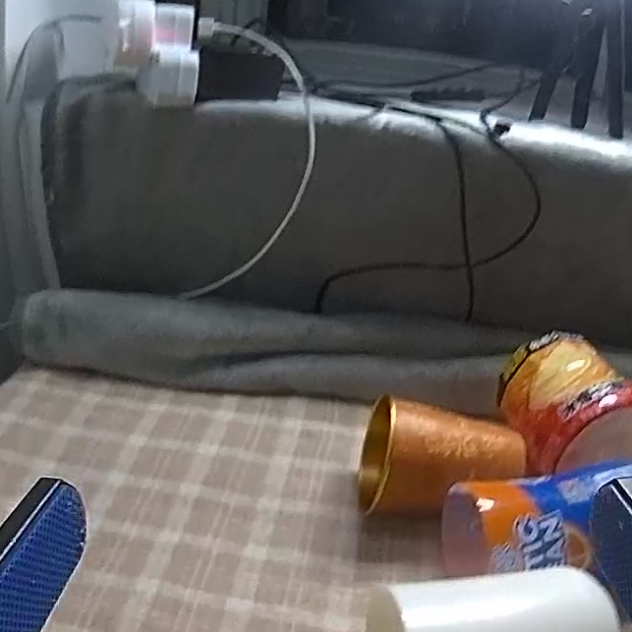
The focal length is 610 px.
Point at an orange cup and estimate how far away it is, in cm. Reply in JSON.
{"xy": [418, 450], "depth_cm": 30.4}
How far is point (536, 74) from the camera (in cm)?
107.2
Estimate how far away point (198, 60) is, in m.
0.39
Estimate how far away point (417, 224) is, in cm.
41.9
